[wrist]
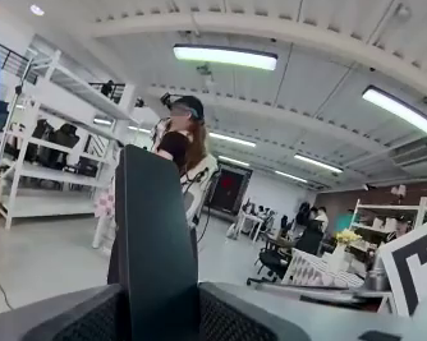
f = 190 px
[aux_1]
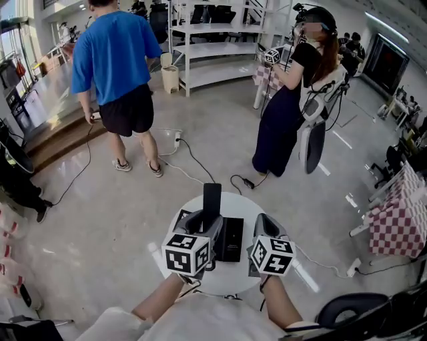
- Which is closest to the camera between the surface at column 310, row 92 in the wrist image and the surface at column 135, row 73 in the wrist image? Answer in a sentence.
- The surface at column 310, row 92 in the wrist image is nearer.
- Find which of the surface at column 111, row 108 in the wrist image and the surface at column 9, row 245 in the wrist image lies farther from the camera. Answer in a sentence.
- My answer is the surface at column 111, row 108 in the wrist image.
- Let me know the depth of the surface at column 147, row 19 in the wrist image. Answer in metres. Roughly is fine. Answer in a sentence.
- It's roughly 2.0m from the lens.
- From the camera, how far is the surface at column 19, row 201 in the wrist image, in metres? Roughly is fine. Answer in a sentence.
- The camera is 1.5m from the surface at column 19, row 201 in the wrist image.
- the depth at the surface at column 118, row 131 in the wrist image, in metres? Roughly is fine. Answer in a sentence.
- It's 3.3m away.
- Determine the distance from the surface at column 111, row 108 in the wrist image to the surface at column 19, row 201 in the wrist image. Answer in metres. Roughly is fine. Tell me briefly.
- About 1.9m.
